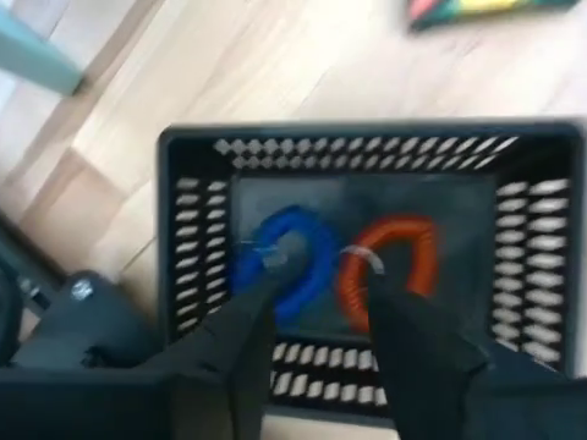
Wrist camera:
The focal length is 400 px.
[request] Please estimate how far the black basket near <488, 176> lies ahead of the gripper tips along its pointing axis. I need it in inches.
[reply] about 3.6in
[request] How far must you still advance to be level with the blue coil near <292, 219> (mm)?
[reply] about 94mm
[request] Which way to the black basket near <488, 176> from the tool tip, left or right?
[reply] right
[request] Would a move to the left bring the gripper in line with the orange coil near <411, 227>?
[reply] no
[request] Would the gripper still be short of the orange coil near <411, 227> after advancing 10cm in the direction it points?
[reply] no
